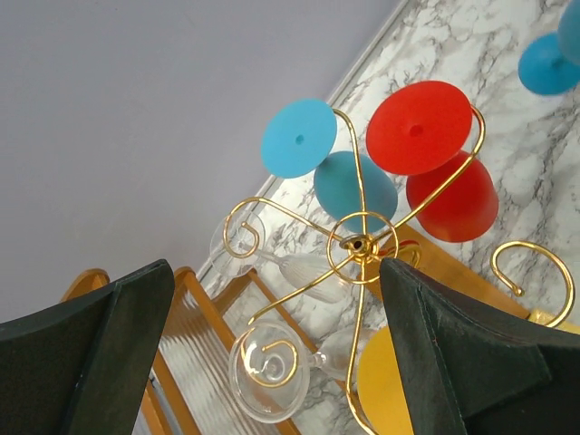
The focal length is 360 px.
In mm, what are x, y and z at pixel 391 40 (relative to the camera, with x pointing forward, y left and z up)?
(725, -203, 374)

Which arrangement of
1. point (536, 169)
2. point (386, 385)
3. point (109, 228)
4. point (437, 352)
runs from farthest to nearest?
point (109, 228)
point (536, 169)
point (386, 385)
point (437, 352)

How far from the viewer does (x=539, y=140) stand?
20.70 inches

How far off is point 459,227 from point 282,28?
0.471 m

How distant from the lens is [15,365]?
0.211 ft

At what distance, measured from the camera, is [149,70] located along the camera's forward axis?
0.512m

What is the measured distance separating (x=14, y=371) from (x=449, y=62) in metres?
0.740

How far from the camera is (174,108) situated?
565 millimetres

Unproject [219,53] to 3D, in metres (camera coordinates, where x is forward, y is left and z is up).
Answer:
(0.565, 0.118, 0.271)

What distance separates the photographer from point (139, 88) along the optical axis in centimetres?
51.5

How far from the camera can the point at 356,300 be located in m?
0.591

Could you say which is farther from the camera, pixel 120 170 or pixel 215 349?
pixel 120 170

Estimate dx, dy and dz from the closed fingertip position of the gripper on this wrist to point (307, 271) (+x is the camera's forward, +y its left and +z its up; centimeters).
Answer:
(21.3, -2.2, -3.1)

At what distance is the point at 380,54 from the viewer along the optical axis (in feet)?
2.389

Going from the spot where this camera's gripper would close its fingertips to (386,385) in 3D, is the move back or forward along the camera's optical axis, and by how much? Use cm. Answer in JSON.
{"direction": "forward", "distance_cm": 6.1}

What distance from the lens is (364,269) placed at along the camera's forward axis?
266 millimetres

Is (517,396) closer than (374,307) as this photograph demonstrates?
Yes

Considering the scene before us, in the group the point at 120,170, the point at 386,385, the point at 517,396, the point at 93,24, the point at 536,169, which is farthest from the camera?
the point at 120,170

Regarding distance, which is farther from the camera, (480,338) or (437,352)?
(437,352)

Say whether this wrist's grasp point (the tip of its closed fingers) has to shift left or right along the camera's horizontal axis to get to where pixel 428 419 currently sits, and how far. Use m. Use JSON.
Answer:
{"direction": "right", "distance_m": 0.046}

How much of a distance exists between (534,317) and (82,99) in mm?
662

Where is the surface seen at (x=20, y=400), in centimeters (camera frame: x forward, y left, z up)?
(6.6, 5.1, -3.3)

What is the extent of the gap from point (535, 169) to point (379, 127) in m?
0.382

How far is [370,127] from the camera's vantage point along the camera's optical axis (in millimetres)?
274

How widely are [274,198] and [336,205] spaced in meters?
0.396

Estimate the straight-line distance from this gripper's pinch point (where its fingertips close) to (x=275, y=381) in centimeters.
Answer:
14.0

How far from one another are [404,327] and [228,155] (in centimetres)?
60.7
